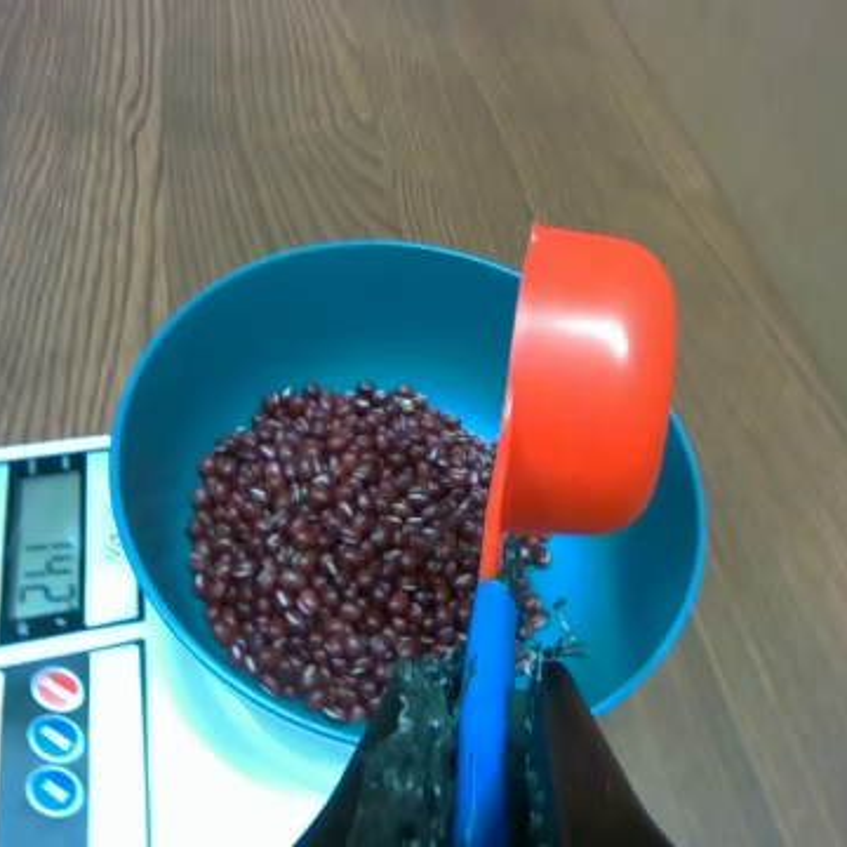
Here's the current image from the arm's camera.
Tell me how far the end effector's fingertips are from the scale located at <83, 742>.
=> roughly 18.6 cm
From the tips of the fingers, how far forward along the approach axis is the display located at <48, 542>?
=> roughly 14.0 cm
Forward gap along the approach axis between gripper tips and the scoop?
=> roughly 3.5 cm
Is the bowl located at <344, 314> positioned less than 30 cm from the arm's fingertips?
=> yes
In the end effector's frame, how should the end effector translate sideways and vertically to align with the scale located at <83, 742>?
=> 12.4 cm to the left, 10.6 cm down
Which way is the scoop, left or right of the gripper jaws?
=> right
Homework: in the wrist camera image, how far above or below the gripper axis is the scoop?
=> 3.1 cm up
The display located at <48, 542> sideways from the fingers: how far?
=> 15.4 cm to the left
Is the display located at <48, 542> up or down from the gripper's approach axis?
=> down
